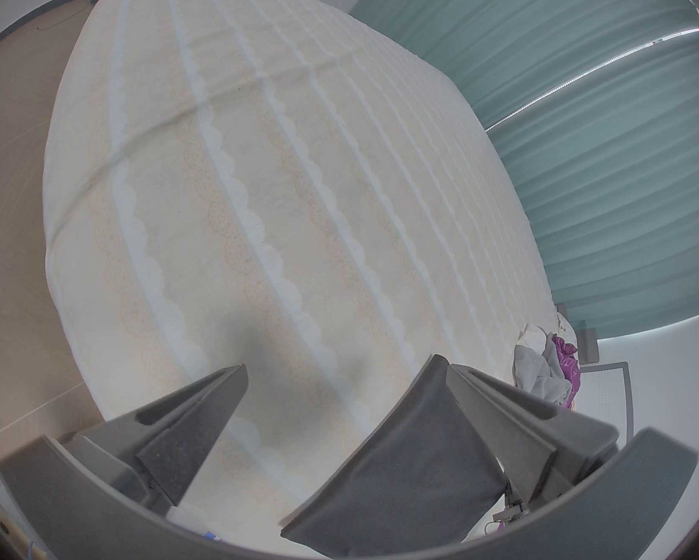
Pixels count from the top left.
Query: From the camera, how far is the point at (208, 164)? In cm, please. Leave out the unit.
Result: 13.3
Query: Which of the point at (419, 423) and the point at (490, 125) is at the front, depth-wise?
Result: point at (419, 423)
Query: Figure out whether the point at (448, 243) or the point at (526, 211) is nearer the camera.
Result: point at (448, 243)
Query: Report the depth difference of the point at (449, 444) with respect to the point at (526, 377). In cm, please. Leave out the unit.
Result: -14.9
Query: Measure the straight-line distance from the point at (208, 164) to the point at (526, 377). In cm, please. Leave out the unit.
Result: 60.1
